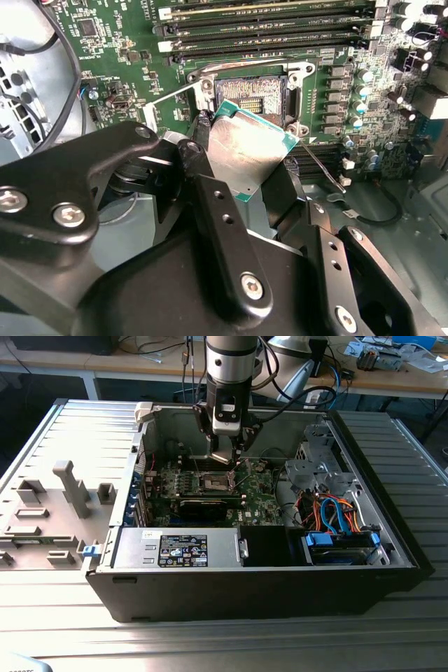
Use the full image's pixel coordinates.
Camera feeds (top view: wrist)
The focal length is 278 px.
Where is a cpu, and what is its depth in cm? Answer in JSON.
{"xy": [245, 150], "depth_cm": 14.4}
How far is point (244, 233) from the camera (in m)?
0.079
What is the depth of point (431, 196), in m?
0.220
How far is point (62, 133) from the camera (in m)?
0.277
